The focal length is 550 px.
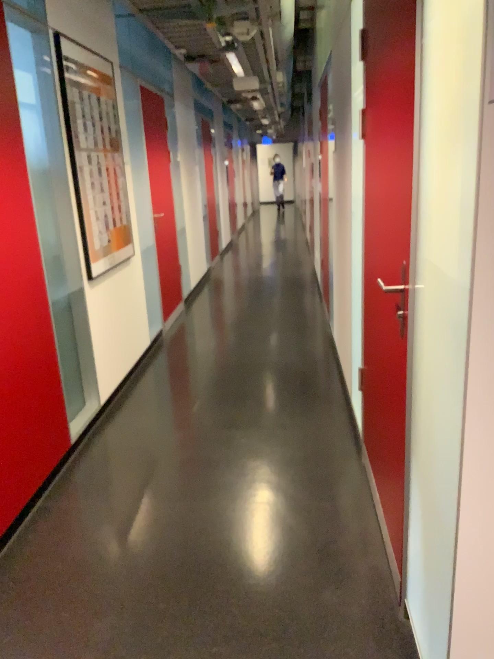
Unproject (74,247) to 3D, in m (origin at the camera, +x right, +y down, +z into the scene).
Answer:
(-0.94, -0.41, 3.04)

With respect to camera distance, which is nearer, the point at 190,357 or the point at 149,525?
the point at 149,525

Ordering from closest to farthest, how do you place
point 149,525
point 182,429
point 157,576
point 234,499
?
point 157,576 < point 149,525 < point 234,499 < point 182,429

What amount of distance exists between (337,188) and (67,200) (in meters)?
1.74

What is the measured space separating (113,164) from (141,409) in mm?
1593

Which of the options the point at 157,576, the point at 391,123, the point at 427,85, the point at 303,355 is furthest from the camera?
the point at 303,355

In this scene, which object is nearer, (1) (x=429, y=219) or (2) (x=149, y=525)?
(1) (x=429, y=219)

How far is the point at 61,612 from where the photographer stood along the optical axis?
6.18ft

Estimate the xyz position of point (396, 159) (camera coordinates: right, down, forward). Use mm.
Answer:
(488, -527, 1795)

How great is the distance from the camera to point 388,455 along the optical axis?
7.27ft

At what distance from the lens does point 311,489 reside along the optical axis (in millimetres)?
2512

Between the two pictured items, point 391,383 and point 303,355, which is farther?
point 303,355

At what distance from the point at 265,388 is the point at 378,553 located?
1.71 meters

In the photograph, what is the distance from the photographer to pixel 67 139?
299 cm

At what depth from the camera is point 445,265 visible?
1.16m

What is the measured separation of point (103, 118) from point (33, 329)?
1641 millimetres

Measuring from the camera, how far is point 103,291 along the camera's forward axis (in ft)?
11.1

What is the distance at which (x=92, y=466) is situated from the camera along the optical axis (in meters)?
2.82

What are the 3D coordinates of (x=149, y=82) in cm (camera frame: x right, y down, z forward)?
(-86, -213, 491)

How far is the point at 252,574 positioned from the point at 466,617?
3.57ft

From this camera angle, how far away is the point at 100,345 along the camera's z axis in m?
3.33

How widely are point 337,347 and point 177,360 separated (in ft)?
4.05

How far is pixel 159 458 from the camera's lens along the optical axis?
113 inches
